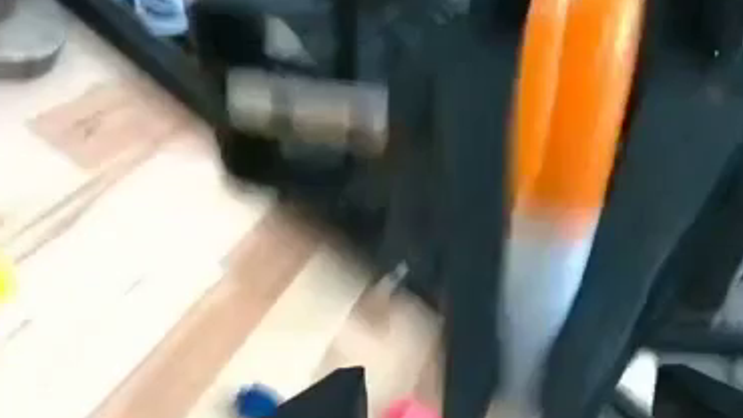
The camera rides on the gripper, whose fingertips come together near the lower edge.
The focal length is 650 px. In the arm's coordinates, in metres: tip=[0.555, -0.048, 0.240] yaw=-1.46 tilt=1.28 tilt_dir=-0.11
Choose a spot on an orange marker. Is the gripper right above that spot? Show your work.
Orange marker: at (575, 81)
Where the gripper would land: (518, 399)
Offset right in the image ≈ -0.026 m (measured parallel to the ground, though from here the point appears right of the landing spot)
Offset up in the image ≈ 0.011 m
Image right, in the arm's axes = (cos(yaw), sin(yaw)) = (cos(-1.46), sin(-1.46)) = (0.111, -0.994)
Image up, in the arm's axes = (-sin(yaw), cos(yaw)) = (0.994, 0.111)
Move = offset right × image right + offset up × image up = -0.026 × (0.111, -0.994) + 0.011 × (0.994, 0.111) = (0.008, 0.027) m
Target = tip + move = (0.555, -0.048) + (0.008, 0.027) = (0.563, -0.021) m
Length of the move = √(0.008² + 0.027²) = 0.028 m
Lined up (within 0.02 m)? 0.028 ≥ 0.02, so no
